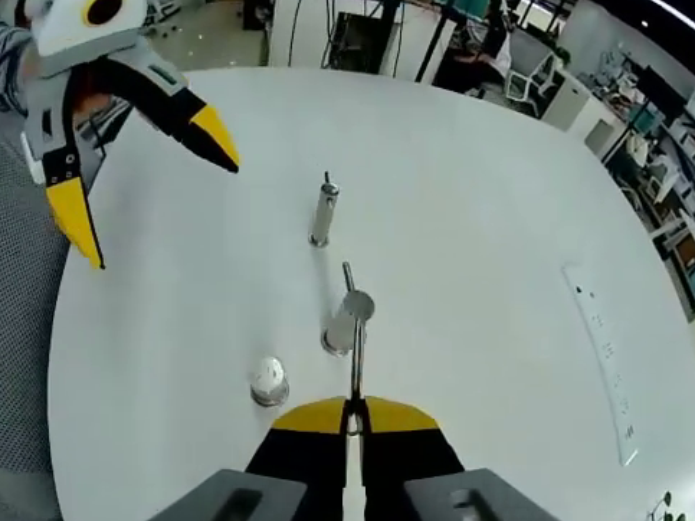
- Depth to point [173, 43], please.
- roughly 210.4 cm
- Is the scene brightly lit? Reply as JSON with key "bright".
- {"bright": true}
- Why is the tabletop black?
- The tabletop isn't black; it is white.
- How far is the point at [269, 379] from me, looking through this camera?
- roughly 18.1 cm
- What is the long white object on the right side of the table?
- It looks like a white power strip.
